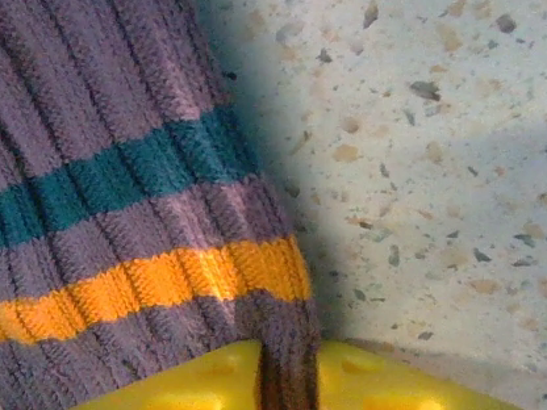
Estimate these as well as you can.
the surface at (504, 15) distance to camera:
2.6 inches.
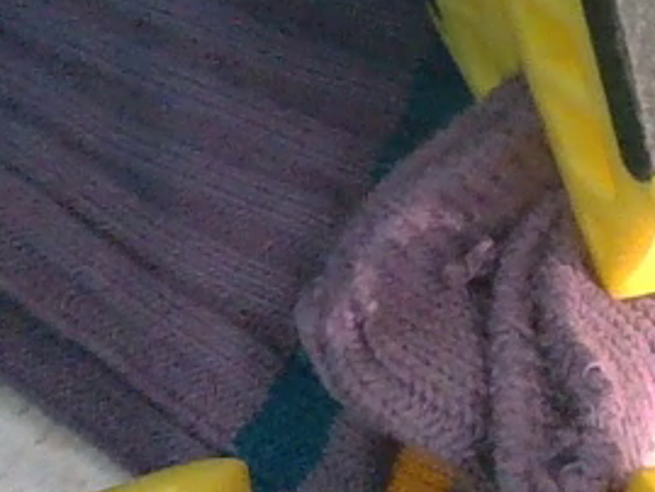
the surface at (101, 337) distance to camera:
5.1 inches.
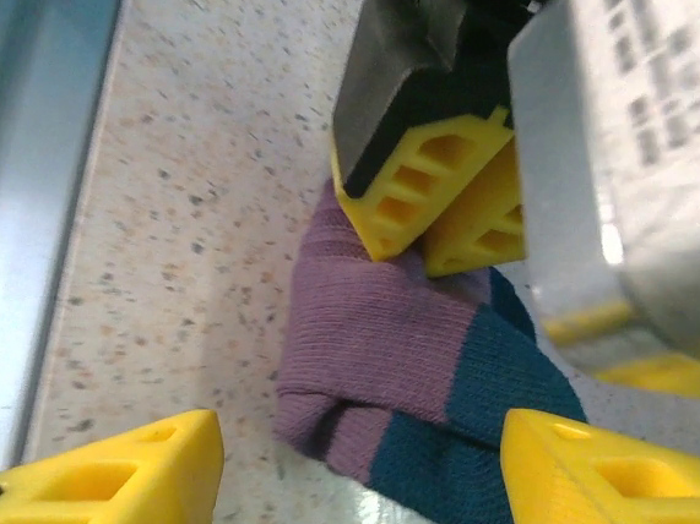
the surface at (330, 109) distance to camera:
7.9 inches.
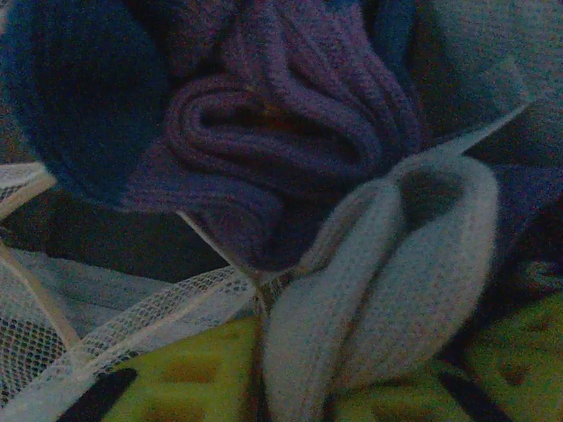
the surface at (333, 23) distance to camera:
2.5 inches.
